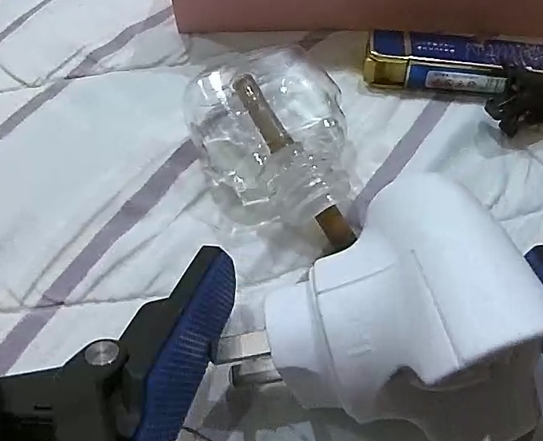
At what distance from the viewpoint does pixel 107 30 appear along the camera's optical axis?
0.659ft

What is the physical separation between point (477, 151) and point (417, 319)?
93 mm

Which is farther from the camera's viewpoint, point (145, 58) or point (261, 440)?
point (145, 58)

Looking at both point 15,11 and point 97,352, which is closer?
point 97,352

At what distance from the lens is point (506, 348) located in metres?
0.073

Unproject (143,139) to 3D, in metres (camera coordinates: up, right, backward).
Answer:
(0.027, -0.045, -0.167)

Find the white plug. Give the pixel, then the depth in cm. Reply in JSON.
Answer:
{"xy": [425, 317], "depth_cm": 8.4}

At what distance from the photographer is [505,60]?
16.3 centimetres

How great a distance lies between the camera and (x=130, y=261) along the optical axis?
0.467 ft

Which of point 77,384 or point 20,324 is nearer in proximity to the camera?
point 77,384

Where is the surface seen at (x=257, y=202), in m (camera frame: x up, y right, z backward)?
(0.005, -0.004, -0.149)

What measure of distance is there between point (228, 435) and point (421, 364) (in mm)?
58

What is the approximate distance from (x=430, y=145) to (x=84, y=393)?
13.2 cm

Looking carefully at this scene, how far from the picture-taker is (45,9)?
215mm

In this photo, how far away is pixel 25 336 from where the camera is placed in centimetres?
13.0

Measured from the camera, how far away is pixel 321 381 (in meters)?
0.096

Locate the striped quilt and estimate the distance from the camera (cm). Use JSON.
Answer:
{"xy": [66, 158], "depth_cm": 16.4}

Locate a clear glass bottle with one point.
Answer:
(265,142)

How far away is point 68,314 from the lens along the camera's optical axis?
0.134 meters

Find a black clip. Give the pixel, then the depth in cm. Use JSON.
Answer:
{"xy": [533, 98], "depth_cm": 15.2}

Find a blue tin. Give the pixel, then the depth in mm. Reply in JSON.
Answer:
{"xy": [449, 62], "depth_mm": 165}

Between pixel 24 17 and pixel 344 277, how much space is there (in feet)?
0.697
